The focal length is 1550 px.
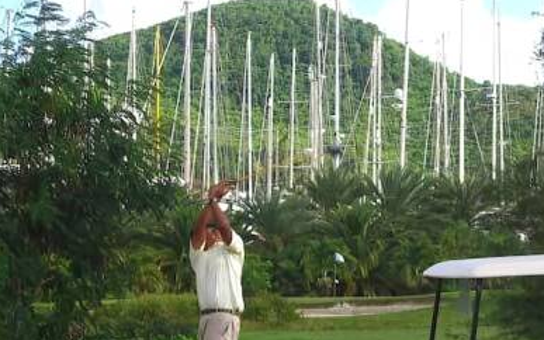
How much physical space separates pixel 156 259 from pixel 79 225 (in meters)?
22.2

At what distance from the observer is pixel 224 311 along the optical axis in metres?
12.5

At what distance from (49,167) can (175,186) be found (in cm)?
150

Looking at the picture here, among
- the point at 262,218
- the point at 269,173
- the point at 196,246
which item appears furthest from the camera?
the point at 269,173

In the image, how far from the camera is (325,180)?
5142 centimetres

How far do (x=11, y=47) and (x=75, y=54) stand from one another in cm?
69

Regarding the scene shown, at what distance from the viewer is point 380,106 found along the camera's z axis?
75089mm

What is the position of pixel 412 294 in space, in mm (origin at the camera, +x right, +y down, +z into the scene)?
(3983, 3525, 43945)

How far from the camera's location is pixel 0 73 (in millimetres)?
16771

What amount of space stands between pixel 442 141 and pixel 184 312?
50.1m

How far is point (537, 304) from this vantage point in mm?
18633

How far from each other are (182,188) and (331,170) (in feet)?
114

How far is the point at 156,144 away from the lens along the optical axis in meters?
17.2

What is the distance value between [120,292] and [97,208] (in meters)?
1.04

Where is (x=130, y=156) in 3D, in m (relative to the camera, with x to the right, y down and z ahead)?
(-1.54, -0.14, 16.85)

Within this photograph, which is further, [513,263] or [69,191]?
[69,191]

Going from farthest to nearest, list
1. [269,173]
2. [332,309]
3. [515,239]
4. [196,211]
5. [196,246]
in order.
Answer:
[269,173] → [332,309] → [196,211] → [515,239] → [196,246]

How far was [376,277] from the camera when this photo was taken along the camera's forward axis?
45020 mm

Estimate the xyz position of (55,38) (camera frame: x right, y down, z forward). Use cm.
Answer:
(-236, -143, 1695)

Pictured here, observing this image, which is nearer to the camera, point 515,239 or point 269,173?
point 515,239

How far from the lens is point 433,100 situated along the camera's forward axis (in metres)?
79.8

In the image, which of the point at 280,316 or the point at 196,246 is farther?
the point at 280,316

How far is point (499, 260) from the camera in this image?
7468 millimetres
